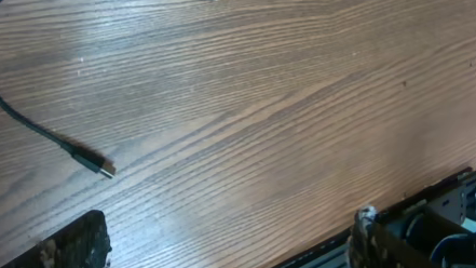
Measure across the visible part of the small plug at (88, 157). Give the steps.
Physical span ≈ 4.0 cm
Opposite edges: (72, 148), (114, 173)
Apparent span = √((114 − 72)² + (173 − 148)²) = 49 px
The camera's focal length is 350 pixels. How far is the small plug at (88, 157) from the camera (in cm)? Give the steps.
Depth = focal length × physical span / apparent span = 350 × 4.0 / 49 = 28.6 cm
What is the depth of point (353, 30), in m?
0.394
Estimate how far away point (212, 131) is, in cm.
34.7
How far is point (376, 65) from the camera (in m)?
0.419
